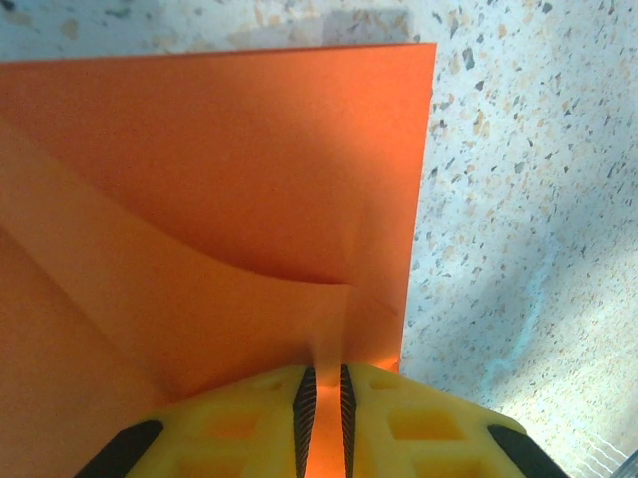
the point at (x=568, y=121) range from camera (centimetres): 11
Euclidean distance the point at (x=568, y=121) to the point at (x=296, y=423) (centimetres): 11
point-to-point distance the point at (x=481, y=196)–the point at (x=495, y=40) (centimetres): 4
